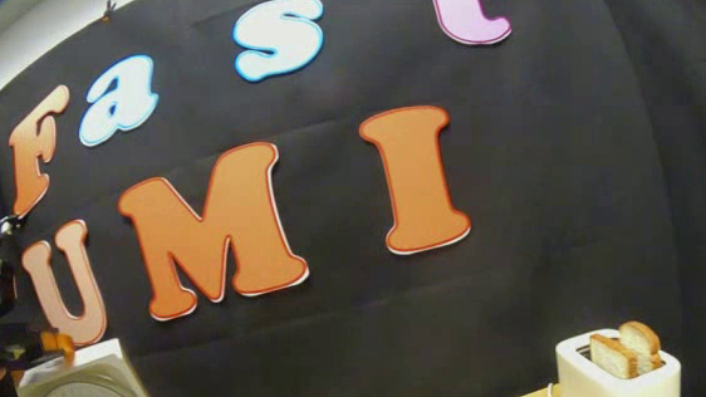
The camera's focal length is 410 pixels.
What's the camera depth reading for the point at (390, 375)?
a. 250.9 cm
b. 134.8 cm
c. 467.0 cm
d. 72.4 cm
d
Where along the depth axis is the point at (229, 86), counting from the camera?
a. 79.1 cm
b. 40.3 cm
a
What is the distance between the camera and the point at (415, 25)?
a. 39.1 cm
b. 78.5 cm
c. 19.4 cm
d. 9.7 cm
b
